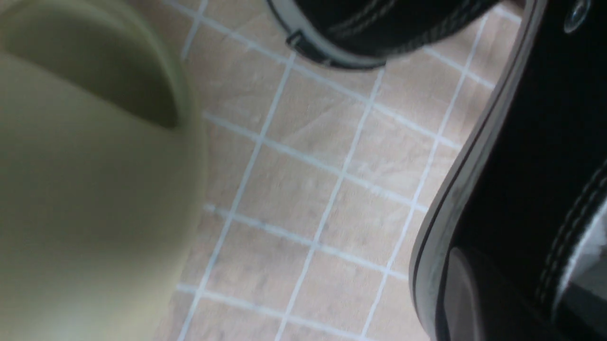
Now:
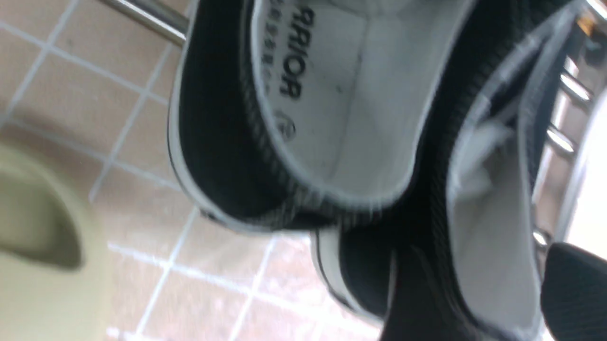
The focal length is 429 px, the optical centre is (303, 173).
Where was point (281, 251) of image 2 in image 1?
[370, 130]
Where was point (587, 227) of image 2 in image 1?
out of view
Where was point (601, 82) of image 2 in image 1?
out of view
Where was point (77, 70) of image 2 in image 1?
out of view
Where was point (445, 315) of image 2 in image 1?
on the gripper
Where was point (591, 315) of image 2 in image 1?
on the gripper
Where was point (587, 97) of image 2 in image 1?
out of view
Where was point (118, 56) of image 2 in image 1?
out of view
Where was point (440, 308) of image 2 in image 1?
on the gripper
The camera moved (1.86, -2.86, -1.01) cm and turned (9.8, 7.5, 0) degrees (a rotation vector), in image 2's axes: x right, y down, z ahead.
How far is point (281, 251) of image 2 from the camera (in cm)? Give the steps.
In image 1: (370, 130)
Lens distortion: small
Corrected for the turn = (370, 130) rotated by (-9.8, -7.5, 0) degrees = (313, 204)
Parallax in y = 204 - 251 = -47 px
Pixels from centre = 204 - 173 = 31 px
Depth = (focal length · move down - pixels from centre · move ahead) / parallax = (429 · (-2.86) - 31 · (-1.01)) / (-47) = (-1226.94 - (-31.31)) / (-47) = -1195.63 / (-47) = 25.4 cm
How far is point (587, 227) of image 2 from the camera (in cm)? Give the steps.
In image 1: out of view, so can't triangulate
Depth ≈ 36.1 cm
